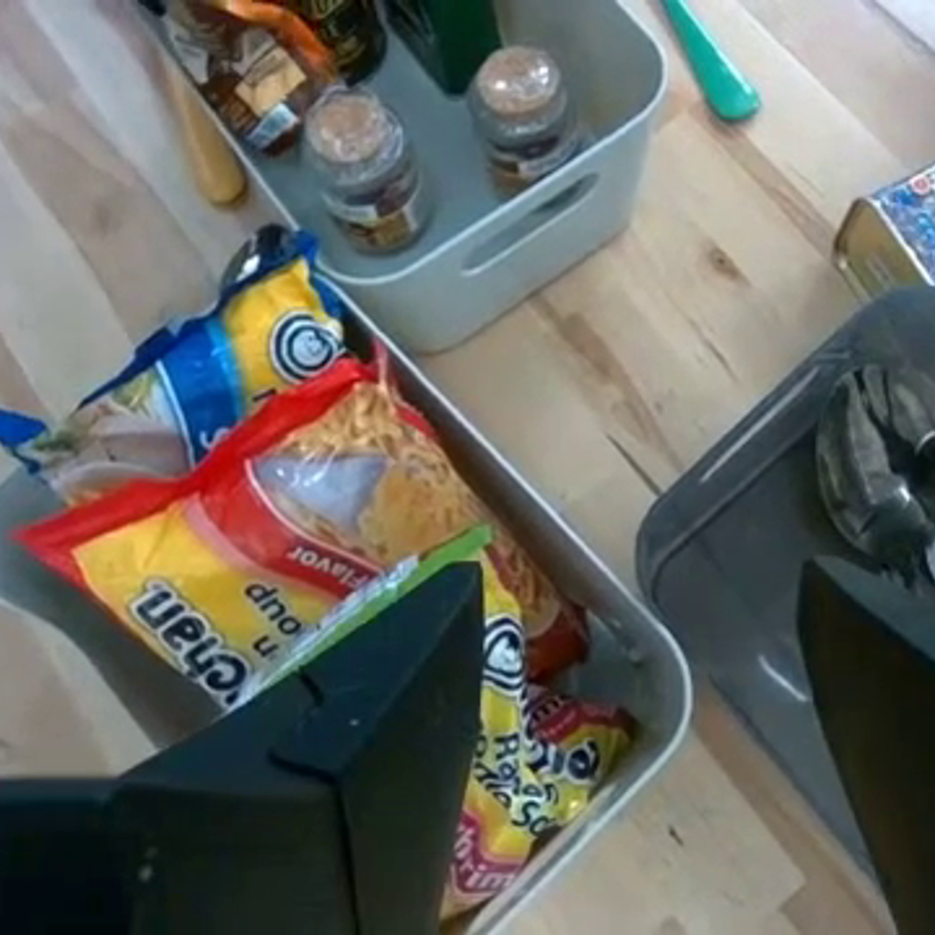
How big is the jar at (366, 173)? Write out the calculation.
True size ≈ 6.2 cm
Edge pixels: (336, 93), (396, 250)
Size in the image = √((396 − 336)² + (250 − 93)²) = 168 px
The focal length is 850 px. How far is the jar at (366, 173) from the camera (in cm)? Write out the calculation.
Depth = focal length × true size / size in the image = 850 × 6.2 / 168 = 31.4 cm
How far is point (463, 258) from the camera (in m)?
0.281
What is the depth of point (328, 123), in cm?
30.6
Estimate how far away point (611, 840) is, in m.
0.295
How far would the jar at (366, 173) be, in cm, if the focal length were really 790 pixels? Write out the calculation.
Depth = focal length × true size / size in the image = 790 × 6.2 / 168 = 29.2 cm
